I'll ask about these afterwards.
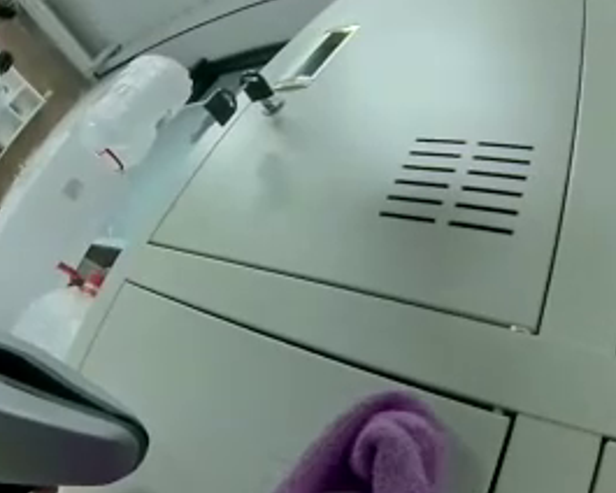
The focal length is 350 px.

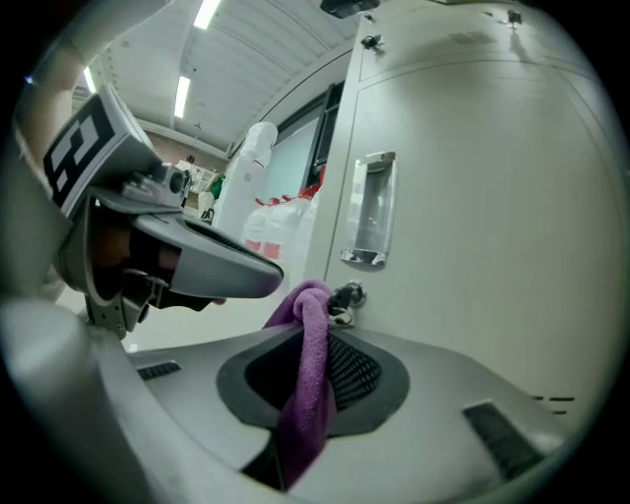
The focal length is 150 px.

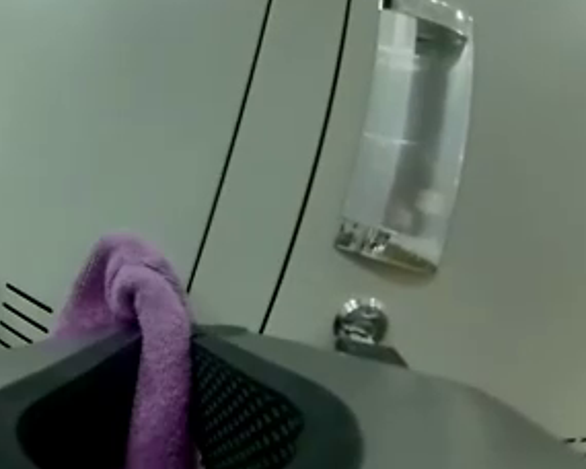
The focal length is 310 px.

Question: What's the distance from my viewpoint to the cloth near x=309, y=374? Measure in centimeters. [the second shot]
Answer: 7.7 cm

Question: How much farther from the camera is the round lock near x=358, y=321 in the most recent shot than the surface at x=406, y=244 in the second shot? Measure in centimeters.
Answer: 2.6 cm

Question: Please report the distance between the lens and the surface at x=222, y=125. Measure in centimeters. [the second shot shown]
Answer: 239.5 cm

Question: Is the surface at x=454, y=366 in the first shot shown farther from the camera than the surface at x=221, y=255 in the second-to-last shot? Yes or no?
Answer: yes

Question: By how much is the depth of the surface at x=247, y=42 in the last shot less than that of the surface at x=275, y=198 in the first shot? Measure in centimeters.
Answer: 11.2 cm

